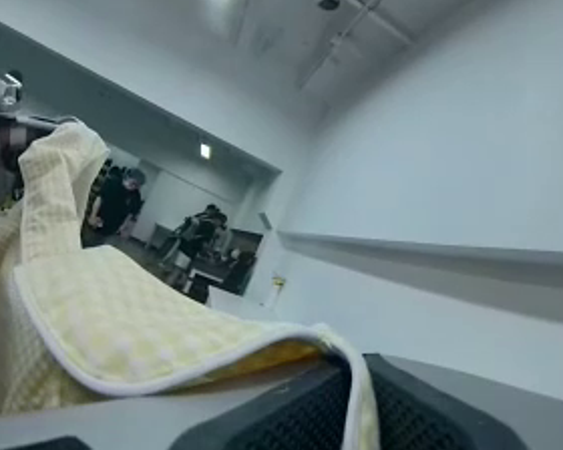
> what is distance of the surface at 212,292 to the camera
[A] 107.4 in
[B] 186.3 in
A
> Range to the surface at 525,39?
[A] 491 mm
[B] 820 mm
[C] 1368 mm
B
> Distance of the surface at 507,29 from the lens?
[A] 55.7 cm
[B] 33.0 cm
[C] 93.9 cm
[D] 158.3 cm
C
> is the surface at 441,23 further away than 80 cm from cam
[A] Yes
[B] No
A
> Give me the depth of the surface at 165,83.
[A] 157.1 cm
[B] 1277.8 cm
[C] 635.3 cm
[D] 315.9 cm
D
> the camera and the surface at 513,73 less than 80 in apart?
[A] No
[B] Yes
B
